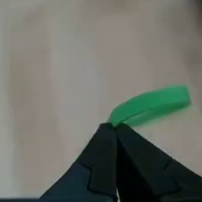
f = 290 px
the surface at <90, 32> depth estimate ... 12.4 inches
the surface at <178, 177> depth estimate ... 2.6 inches
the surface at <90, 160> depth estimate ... 3.0 inches
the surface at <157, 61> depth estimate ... 12.0 inches
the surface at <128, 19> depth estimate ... 12.7 inches
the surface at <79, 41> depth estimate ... 12.2 inches
